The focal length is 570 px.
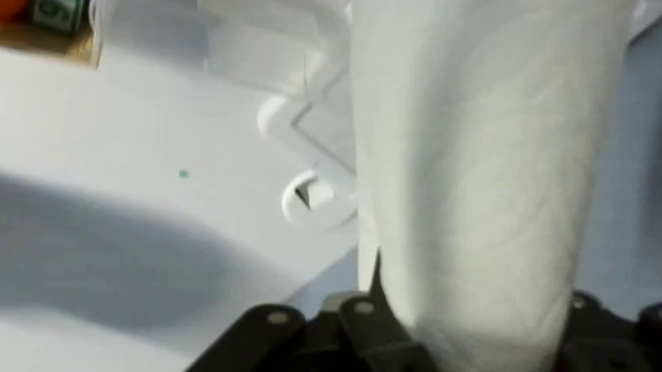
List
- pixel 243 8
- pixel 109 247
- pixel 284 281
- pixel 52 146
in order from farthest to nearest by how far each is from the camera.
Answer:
pixel 284 281 > pixel 109 247 > pixel 52 146 > pixel 243 8

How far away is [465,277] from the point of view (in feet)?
0.378

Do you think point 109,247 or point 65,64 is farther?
point 109,247

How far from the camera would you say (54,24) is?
15.11 inches

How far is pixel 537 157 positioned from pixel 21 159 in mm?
474

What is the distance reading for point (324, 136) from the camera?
0.518 metres

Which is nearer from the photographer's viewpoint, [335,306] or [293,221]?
[335,306]

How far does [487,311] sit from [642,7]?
49.3 cm

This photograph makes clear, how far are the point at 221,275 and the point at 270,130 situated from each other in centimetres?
19.7

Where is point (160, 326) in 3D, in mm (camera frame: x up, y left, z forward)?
(-162, 196, 654)

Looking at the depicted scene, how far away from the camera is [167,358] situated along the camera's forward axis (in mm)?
696

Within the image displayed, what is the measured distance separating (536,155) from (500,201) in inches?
0.43

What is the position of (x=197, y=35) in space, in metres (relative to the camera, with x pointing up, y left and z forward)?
(0.114, 0.100, 0.438)

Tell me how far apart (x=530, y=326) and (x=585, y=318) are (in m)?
0.015

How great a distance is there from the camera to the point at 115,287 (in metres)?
0.598

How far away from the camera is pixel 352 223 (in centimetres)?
60.7

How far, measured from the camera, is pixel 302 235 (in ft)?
1.984

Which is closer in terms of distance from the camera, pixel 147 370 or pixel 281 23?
pixel 281 23

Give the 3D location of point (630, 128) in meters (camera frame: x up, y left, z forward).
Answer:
(0.054, -0.281, 0.530)

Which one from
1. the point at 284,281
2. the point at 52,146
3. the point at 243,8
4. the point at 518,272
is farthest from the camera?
the point at 284,281

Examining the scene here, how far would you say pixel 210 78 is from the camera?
46.6cm

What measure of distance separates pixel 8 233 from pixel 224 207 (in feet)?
0.637

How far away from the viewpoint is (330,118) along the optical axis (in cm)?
50.6
